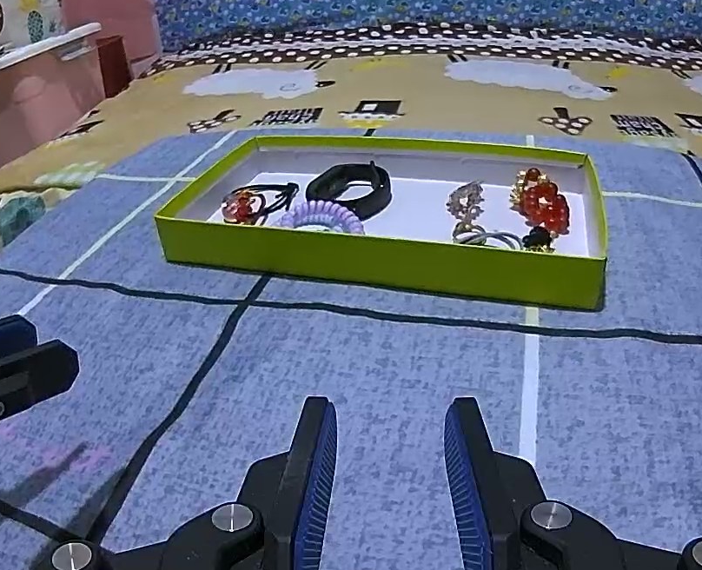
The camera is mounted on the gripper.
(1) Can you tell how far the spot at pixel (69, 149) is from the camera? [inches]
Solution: Around 31.3 inches.
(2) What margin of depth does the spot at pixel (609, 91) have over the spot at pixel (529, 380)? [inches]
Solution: By about 24.9 inches.
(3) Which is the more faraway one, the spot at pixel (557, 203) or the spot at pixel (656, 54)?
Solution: That would be the spot at pixel (656, 54).
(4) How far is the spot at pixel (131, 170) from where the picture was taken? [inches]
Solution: Roughly 19.8 inches from the viewpoint.
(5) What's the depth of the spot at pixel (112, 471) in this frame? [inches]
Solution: 8.1 inches or so.
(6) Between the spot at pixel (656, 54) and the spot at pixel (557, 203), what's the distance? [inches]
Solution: I get 45.7 inches.
